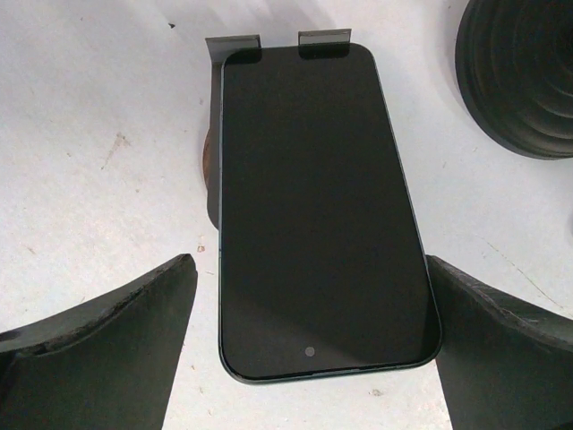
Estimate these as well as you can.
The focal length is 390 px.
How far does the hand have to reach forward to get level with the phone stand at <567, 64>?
around 0.098 meters
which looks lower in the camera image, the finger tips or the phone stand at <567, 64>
the finger tips
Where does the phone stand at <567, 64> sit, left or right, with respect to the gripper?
right
